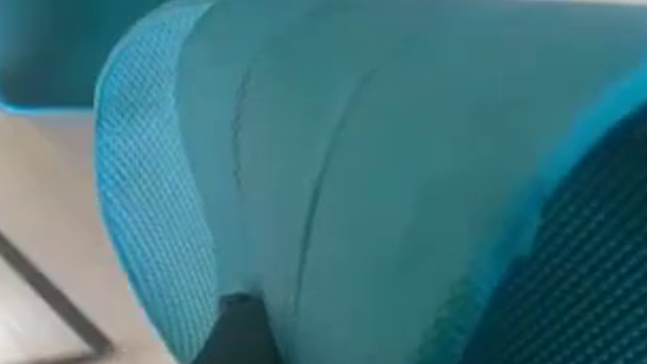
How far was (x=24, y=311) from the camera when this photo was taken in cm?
40.8

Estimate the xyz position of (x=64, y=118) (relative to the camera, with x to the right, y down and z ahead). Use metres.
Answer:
(-0.150, -0.037, 0.387)

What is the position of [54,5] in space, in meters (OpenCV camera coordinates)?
(-0.138, -0.090, 0.341)

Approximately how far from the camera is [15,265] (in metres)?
0.411

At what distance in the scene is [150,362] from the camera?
0.359 meters

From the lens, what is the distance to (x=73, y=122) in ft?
1.258

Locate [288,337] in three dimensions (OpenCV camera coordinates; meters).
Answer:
(-0.005, 0.020, 0.090)

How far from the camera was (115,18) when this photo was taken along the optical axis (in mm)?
324

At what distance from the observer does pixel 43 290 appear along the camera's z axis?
39.9cm

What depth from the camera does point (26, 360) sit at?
408mm

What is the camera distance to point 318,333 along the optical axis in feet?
0.279

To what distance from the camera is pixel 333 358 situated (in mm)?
80
